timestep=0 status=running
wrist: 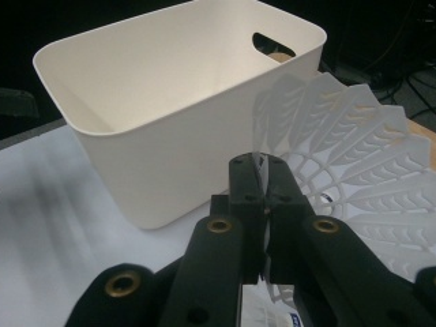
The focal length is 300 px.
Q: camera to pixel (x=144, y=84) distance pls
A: 15.4 inches
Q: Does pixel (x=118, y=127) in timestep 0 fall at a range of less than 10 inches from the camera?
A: no
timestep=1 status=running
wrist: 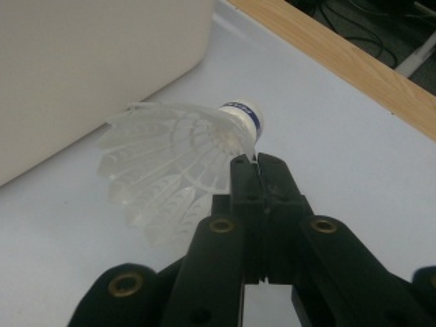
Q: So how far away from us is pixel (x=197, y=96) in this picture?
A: 9.9 inches
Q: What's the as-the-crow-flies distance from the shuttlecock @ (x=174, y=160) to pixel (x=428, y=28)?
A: 78.3 inches
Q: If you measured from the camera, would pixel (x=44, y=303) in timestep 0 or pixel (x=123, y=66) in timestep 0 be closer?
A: pixel (x=44, y=303) in timestep 0
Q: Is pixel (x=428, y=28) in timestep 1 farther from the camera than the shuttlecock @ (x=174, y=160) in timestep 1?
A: yes
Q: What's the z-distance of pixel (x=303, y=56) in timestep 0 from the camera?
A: 10.5 inches
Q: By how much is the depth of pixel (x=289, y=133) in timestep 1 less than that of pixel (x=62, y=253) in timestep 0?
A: 2.4 inches
